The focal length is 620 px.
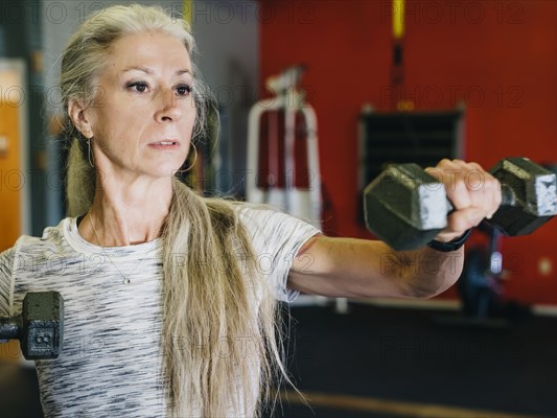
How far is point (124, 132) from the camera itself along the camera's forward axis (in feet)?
3.41

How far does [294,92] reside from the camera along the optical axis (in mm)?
4876

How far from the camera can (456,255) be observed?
0.88m

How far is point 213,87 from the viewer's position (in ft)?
15.4

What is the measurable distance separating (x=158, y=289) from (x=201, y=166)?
2.63m

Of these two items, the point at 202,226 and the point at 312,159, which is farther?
the point at 312,159

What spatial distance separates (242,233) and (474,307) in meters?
3.94

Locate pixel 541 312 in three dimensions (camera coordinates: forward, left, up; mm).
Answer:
(4934, -2101, -830)

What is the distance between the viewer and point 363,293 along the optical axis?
3.47 ft

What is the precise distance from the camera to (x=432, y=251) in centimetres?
90

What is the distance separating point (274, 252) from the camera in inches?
42.6

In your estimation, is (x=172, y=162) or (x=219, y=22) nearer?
(x=172, y=162)

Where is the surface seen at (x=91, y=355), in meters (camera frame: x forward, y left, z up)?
(1.02, 0.31, -0.24)

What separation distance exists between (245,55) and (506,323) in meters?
3.01

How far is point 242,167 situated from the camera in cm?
553

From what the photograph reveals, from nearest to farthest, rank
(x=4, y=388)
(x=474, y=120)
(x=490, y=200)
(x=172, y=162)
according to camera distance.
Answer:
(x=490, y=200) < (x=172, y=162) < (x=4, y=388) < (x=474, y=120)

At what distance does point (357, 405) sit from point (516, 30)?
314 cm

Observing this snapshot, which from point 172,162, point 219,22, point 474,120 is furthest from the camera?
point 474,120

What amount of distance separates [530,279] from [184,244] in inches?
178

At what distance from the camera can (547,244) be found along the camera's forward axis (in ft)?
15.4

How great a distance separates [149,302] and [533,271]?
4426 millimetres

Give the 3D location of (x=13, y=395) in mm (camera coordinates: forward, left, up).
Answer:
(3228, 1395, -980)

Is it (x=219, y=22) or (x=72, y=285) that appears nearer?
(x=72, y=285)
